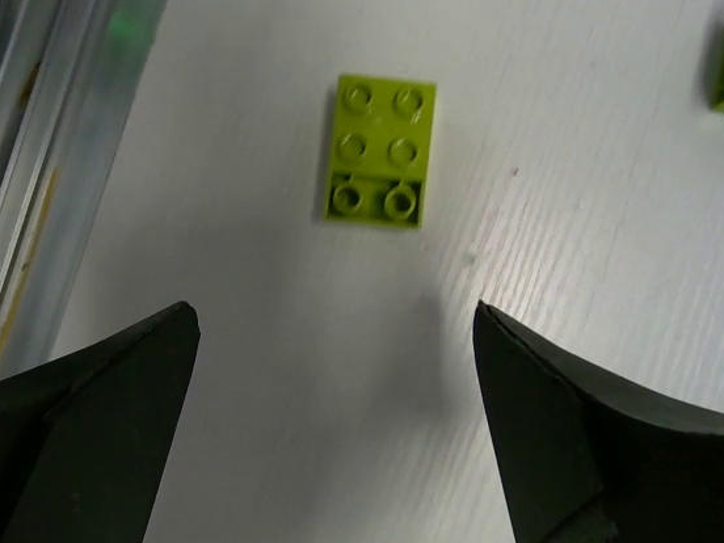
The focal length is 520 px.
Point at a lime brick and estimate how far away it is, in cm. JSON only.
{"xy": [381, 168], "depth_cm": 16.5}
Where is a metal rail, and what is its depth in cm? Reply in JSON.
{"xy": [55, 133], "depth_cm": 18.7}
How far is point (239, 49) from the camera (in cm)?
18.4
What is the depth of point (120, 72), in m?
0.186
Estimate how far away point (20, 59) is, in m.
0.186
